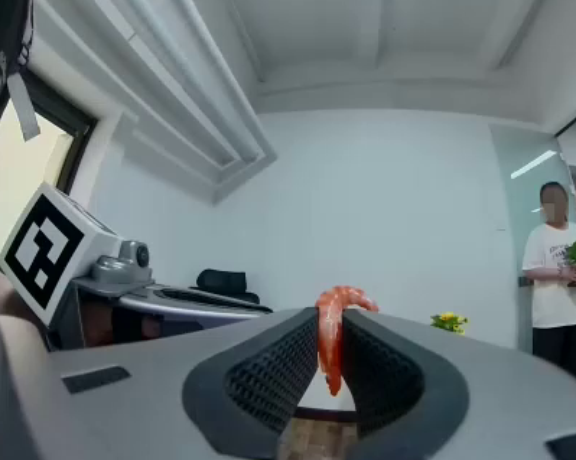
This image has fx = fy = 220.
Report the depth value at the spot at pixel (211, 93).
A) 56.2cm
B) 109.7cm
B) 109.7cm
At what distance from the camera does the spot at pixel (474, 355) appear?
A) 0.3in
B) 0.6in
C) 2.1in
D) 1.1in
C) 2.1in
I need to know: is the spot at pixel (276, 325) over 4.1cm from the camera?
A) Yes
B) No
A) Yes
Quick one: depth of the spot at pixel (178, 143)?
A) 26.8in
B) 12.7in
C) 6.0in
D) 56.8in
D) 56.8in
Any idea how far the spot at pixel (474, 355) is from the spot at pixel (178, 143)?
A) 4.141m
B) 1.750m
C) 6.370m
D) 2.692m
B) 1.750m
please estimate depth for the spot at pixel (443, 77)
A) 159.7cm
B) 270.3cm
A) 159.7cm
